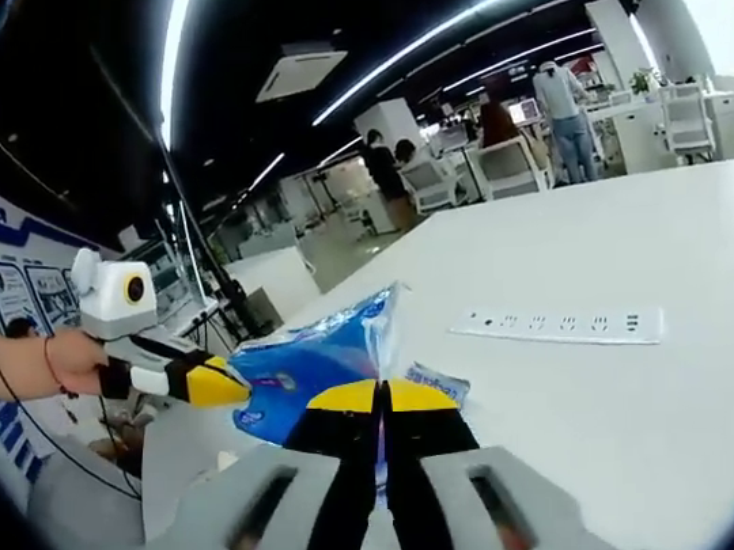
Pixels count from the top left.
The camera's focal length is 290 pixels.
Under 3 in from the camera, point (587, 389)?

no

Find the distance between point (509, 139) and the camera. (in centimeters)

160 cm

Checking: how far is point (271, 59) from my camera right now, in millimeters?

2301 mm

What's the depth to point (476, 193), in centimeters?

330 cm

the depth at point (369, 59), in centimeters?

339 cm

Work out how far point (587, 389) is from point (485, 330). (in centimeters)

17 cm

